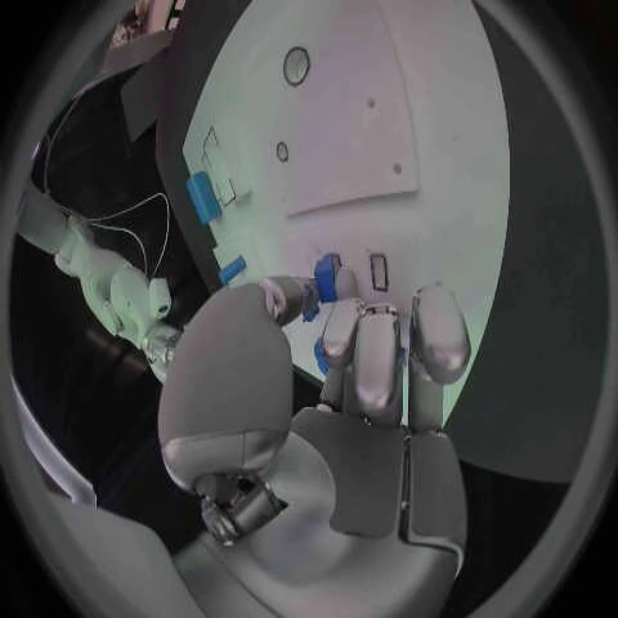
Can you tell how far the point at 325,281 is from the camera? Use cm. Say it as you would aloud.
Thirteen centimetres
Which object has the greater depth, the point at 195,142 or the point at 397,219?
The point at 195,142
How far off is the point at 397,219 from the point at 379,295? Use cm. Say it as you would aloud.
Five centimetres
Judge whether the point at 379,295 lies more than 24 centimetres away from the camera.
No
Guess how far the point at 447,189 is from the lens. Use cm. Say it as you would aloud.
Seven centimetres
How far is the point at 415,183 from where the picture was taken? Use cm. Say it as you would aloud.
Seven centimetres
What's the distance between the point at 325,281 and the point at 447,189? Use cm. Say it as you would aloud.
Nine centimetres
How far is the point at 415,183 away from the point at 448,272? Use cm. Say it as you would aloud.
Five centimetres
